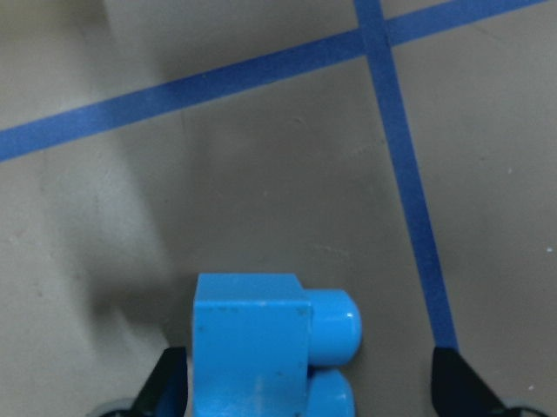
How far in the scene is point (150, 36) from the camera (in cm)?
13.9

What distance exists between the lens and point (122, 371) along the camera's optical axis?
0.157 meters

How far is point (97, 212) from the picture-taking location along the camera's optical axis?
146 mm

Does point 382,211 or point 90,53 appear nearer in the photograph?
point 90,53

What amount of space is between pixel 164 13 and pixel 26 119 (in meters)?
0.060

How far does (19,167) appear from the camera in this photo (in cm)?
14.0

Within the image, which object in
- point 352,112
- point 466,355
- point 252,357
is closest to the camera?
point 252,357

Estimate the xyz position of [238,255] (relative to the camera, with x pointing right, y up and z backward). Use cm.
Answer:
(-1.7, -1.8, -15.6)

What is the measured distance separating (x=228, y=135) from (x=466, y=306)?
0.406ft

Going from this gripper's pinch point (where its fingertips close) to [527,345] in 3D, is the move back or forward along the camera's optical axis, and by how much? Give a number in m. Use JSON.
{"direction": "forward", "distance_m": 0.022}

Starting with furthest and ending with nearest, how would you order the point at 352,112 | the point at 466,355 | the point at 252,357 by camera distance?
the point at 466,355 > the point at 352,112 > the point at 252,357

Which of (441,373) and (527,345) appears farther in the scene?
(527,345)

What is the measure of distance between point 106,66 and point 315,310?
11.1 cm

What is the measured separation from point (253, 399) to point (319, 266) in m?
0.055

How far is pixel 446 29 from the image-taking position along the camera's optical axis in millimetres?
154

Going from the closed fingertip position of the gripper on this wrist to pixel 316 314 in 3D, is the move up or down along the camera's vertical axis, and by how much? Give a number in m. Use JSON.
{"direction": "up", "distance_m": 0.022}

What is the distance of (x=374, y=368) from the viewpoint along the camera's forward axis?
6.80 inches

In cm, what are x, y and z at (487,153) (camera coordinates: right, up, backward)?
(8.4, 2.3, -16.4)

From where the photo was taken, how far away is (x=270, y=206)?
0.155 metres

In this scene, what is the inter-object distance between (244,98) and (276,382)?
0.100m

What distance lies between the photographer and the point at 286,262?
0.524 feet

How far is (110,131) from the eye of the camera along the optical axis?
0.468ft

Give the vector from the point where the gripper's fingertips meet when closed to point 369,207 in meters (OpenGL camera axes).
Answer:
(0.023, 0.059, 0.000)

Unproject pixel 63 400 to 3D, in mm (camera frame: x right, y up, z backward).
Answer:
(-84, -73, -155)

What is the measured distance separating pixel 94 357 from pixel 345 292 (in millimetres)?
99

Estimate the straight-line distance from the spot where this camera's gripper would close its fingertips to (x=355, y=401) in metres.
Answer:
0.035

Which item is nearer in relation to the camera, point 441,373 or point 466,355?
point 441,373
